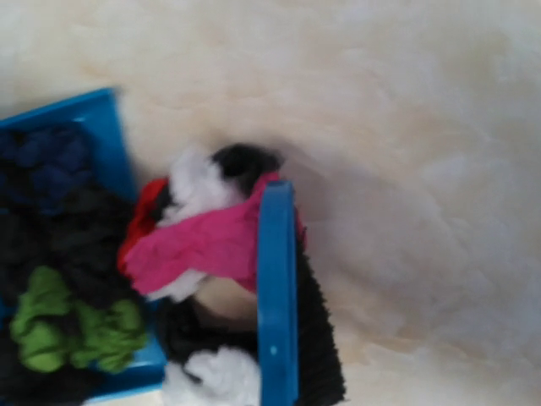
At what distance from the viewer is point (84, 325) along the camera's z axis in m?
0.149

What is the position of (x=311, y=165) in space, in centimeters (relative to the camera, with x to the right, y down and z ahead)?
(1.9, -1.6, 18.4)

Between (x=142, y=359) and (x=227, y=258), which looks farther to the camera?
(x=142, y=359)

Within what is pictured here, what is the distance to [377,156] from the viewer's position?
186mm

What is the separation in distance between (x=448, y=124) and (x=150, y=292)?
148 mm

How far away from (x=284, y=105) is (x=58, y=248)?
0.360ft

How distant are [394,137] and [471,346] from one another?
10.4 centimetres

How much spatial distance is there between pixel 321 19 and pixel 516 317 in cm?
16.8

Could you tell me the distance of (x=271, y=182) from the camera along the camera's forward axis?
0.151m

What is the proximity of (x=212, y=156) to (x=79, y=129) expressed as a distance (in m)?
0.062

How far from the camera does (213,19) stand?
18.4 cm

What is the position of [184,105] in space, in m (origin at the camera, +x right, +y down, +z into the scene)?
(-0.035, -0.042, 0.182)

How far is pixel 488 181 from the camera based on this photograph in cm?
18.8

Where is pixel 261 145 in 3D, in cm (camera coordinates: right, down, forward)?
(-0.2, -2.4, 18.2)

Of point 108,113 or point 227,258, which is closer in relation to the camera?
point 227,258

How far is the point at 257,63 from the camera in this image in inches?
7.25

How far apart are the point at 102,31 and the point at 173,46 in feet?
0.113

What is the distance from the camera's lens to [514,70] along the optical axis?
0.192 m

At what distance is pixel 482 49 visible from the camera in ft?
0.627

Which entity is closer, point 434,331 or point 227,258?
point 227,258

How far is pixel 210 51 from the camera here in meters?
0.183
